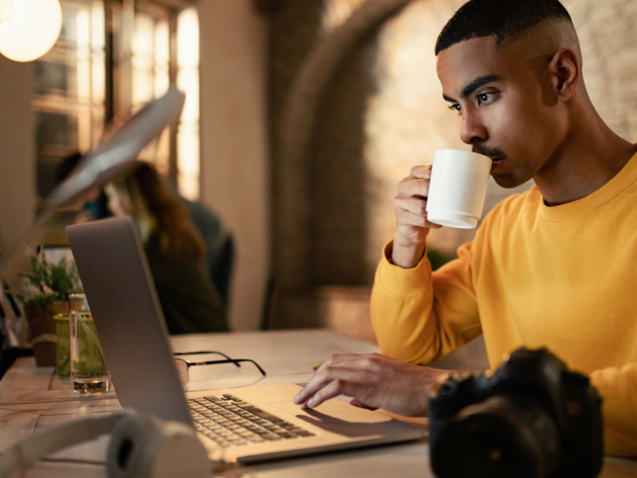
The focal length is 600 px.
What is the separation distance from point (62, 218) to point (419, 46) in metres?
2.66

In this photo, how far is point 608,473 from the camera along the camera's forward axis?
1.93 feet

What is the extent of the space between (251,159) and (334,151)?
2.27ft

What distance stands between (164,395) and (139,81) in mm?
4091

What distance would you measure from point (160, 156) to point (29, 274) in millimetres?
3314

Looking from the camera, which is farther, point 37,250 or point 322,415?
point 37,250

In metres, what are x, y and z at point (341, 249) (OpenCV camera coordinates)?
(0.19, 0.09, 5.03)

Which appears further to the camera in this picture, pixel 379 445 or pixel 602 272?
pixel 602 272

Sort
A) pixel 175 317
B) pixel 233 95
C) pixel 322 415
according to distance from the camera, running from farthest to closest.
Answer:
1. pixel 233 95
2. pixel 175 317
3. pixel 322 415

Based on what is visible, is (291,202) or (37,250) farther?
(291,202)

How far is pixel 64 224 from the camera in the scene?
3.57 m

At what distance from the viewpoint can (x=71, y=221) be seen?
3710 mm

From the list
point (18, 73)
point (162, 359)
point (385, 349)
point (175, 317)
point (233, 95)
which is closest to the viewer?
point (162, 359)

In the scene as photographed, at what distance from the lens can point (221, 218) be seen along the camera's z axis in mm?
4683

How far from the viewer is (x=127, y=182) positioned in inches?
113

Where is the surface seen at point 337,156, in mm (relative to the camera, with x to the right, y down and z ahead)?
(159, -690, 5033)

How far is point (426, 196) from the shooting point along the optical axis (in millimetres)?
1005

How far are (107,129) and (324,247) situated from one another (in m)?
2.03

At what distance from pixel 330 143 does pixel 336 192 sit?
0.43m

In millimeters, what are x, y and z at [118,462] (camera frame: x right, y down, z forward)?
(-173, 193, 524)

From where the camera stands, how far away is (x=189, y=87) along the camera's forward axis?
179 inches

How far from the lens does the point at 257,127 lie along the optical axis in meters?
5.07

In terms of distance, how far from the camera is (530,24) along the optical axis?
3.22 feet
